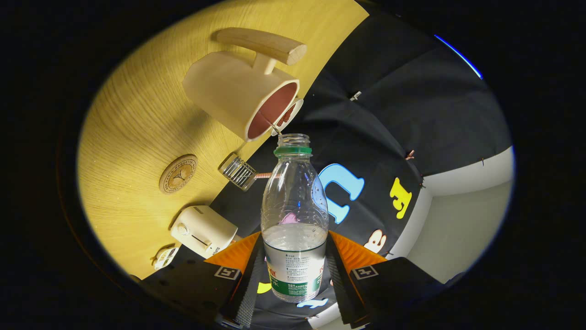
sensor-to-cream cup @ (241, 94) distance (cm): 6.2
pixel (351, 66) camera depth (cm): 71.1
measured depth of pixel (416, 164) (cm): 114.5
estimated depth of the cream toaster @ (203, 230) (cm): 29.0
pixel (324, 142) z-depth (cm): 86.4
